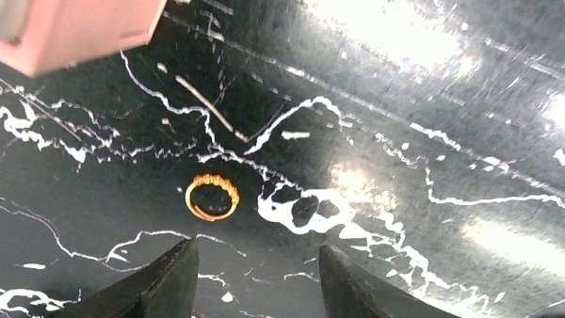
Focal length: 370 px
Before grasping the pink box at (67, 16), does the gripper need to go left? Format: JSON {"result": true}
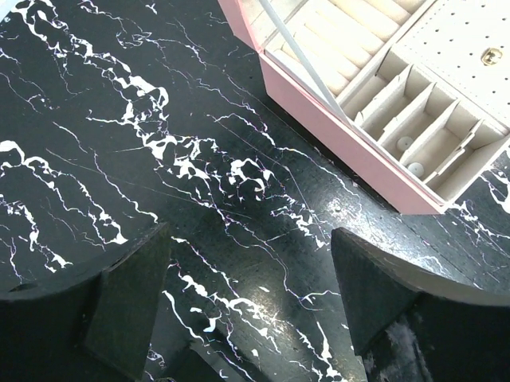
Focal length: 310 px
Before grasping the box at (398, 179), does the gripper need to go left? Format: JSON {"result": false}
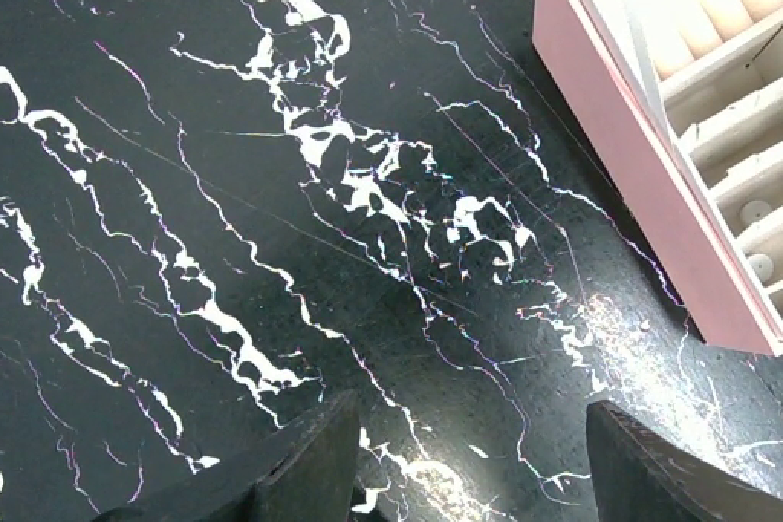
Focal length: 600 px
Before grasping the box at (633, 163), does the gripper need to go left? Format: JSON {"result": false}
